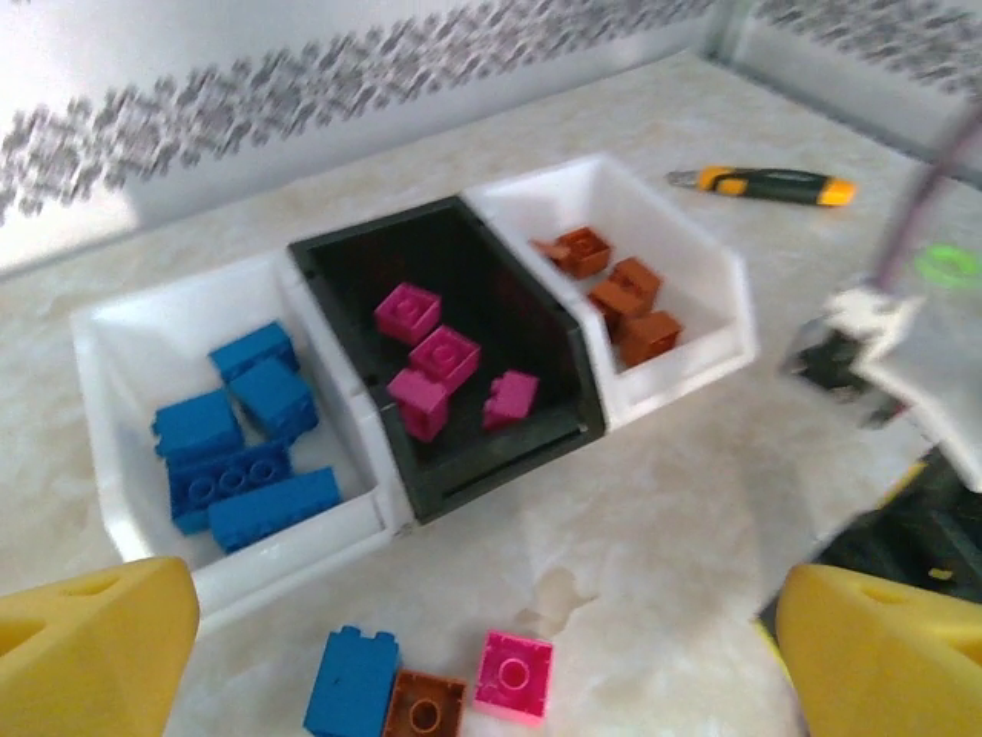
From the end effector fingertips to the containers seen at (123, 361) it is 31.7 centimeters.
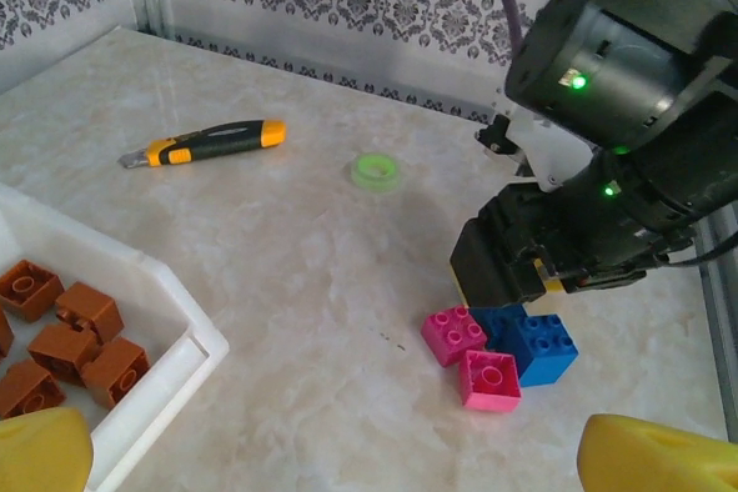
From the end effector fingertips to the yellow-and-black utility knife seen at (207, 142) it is 40.9 centimeters.
